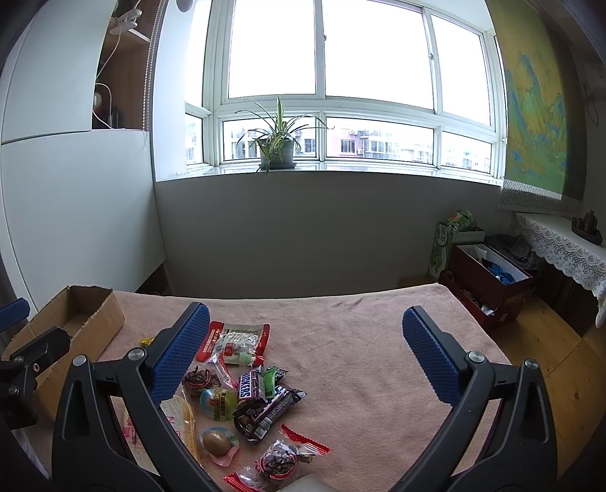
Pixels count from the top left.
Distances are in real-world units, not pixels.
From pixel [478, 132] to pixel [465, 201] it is 1194 millimetres.
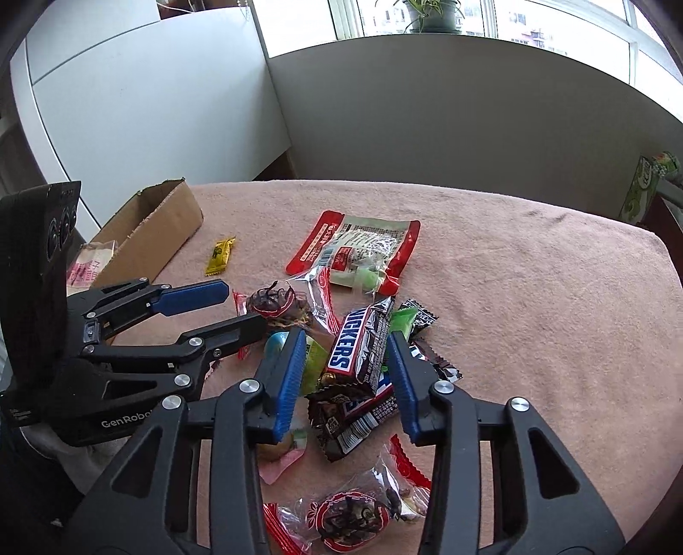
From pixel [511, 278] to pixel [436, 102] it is 564 millimetres.
